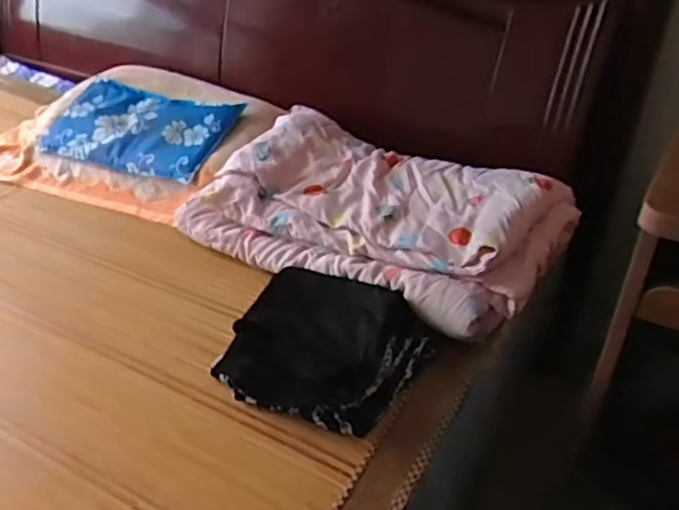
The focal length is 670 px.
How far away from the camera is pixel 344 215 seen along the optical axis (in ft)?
3.317

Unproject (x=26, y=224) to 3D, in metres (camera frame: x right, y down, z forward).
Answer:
(-0.581, -0.058, 1.218)

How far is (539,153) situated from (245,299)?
55.0 centimetres

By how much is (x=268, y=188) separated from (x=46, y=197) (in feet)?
1.598

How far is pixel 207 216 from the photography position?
1076 mm

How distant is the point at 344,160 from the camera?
112.2 centimetres

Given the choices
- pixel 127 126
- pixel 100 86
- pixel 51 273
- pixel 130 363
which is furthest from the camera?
pixel 100 86

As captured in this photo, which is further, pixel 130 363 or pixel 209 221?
pixel 209 221

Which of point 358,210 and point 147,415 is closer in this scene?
point 147,415

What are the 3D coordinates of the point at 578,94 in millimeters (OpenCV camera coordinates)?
(358, -241, 1035)

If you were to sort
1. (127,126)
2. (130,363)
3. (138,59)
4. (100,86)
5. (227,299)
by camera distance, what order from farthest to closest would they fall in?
(138,59) → (100,86) → (127,126) → (227,299) → (130,363)

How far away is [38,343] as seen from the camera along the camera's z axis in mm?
935

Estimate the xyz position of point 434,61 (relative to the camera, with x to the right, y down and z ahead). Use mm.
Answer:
(194, -396, 1388)

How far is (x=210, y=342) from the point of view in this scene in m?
0.920

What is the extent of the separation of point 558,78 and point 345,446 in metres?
0.670

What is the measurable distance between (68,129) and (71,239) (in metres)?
0.270

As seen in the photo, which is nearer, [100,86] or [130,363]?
[130,363]

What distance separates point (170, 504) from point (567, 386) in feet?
2.564

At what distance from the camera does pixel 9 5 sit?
1.701m

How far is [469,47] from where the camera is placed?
4.096ft

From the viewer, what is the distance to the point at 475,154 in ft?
4.522

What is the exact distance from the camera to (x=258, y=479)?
0.744 metres

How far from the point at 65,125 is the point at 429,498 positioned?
3.325 feet
